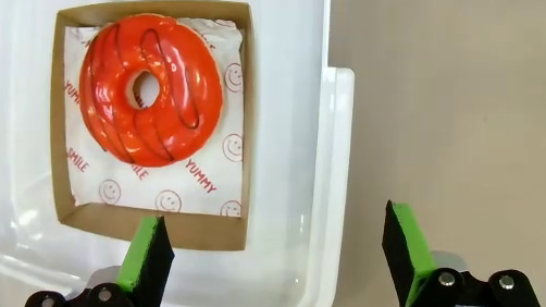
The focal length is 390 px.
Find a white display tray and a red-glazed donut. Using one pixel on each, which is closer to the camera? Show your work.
White display tray: at (265, 293), depth: about 25.4 cm
Red-glazed donut: at (157, 135), depth: about 21.7 cm
Depths: 21.7 < 25.4
Closer to the camera: red-glazed donut
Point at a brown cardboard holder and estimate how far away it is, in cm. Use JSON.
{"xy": [191, 231], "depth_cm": 24.0}
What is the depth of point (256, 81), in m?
0.24
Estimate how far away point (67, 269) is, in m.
0.27
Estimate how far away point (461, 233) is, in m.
0.24
